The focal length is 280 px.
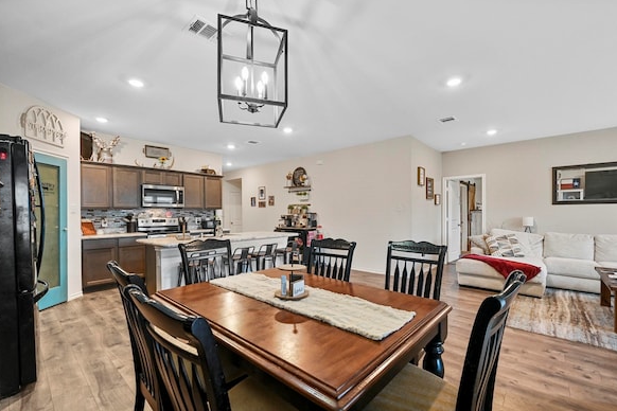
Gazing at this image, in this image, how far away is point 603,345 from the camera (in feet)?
7.75

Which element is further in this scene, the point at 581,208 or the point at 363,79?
the point at 581,208

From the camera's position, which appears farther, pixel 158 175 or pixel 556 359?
pixel 158 175

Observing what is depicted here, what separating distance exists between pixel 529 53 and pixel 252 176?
6.72m

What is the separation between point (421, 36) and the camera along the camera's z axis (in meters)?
2.17

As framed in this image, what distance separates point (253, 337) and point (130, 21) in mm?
2331

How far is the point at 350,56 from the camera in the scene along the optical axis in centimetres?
246

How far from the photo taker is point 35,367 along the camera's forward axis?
6.65ft

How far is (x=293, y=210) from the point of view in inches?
268

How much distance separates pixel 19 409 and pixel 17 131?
2931 millimetres

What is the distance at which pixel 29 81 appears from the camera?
117 inches

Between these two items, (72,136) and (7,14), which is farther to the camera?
(72,136)

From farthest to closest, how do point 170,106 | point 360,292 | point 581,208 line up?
point 581,208, point 170,106, point 360,292

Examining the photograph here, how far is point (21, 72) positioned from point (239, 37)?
7.56ft

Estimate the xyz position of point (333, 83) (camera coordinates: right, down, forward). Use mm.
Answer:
(268, -1287, 2972)

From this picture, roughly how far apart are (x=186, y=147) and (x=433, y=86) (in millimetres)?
4763

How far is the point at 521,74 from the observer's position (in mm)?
2739

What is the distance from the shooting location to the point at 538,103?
346cm

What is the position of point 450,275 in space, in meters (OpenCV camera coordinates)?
(2.62, 1.31, 5.05)

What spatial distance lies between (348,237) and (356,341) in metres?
4.85

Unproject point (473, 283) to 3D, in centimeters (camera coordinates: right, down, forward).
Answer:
(252, 119, 415)

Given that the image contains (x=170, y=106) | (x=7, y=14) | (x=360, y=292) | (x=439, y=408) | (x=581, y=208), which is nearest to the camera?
(x=439, y=408)

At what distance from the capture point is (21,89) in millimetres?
3187
